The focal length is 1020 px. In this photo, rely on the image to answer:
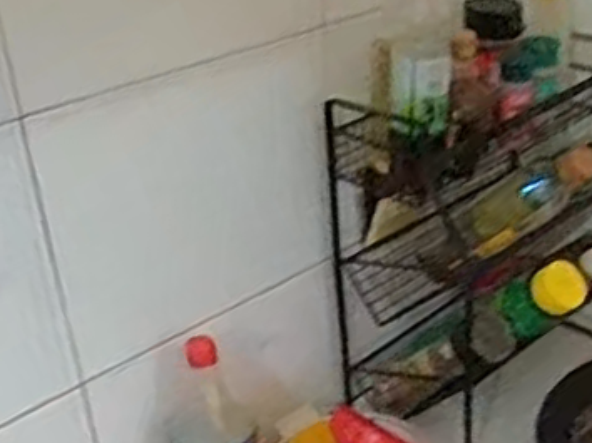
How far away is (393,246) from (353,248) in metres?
0.049

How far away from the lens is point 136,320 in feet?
3.812

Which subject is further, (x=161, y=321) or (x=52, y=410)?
(x=161, y=321)

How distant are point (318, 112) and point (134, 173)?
0.698 feet

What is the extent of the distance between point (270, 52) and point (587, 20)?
490mm

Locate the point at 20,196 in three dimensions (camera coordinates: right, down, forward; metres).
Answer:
(-0.218, -0.018, 0.847)

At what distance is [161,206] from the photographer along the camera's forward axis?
3.721 feet

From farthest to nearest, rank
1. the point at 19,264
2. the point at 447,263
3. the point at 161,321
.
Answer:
the point at 161,321 > the point at 447,263 > the point at 19,264

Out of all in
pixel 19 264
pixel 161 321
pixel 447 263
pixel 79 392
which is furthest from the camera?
pixel 161 321

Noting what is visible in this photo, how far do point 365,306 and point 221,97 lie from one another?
273 mm

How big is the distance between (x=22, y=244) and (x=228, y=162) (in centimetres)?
30.6

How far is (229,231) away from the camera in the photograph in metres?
1.138

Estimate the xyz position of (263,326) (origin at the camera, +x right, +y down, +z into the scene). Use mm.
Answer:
(-37, 120, 1163)

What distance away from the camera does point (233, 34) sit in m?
1.052

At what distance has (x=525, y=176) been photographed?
1.122 m

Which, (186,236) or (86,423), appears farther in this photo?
(186,236)

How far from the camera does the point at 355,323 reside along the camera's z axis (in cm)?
114.4

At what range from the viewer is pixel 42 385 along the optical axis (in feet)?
3.024

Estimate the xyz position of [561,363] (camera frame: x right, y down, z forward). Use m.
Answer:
(0.358, 0.191, 1.338)

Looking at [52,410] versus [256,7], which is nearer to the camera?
[52,410]

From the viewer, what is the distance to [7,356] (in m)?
0.883

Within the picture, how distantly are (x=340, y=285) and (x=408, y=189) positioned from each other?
0.156 m

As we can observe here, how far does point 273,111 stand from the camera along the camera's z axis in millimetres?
1082
